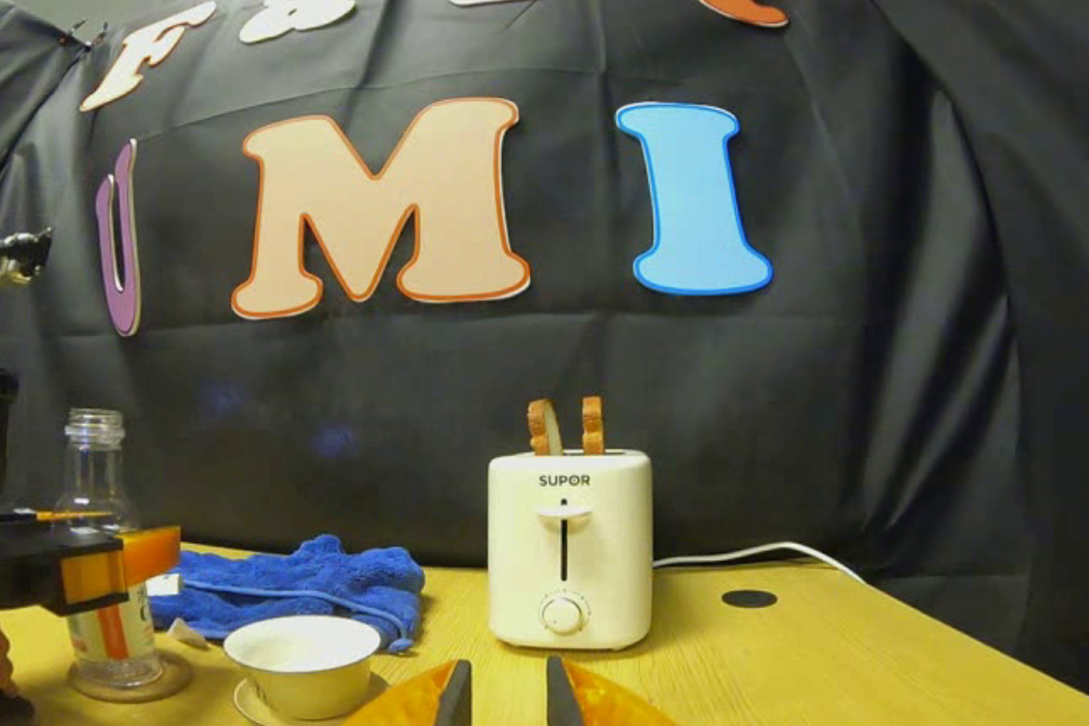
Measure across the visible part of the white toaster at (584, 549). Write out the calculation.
Real span ≈ 12.5 cm
Endpoints: (487, 549), (650, 549)
Apparent span = 650 - 487 = 163 px
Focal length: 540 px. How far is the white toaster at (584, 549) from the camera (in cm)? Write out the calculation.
Depth = focal length · real span / apparent span = 540 · 12.5 / 163 = 41.4 cm
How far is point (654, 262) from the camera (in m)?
0.579
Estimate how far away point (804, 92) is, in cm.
53.9
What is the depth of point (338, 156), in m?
0.586
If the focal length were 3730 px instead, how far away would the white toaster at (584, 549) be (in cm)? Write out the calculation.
Depth = focal length · real span / apparent span = 3730 · 12.5 / 163 = 286.0 cm
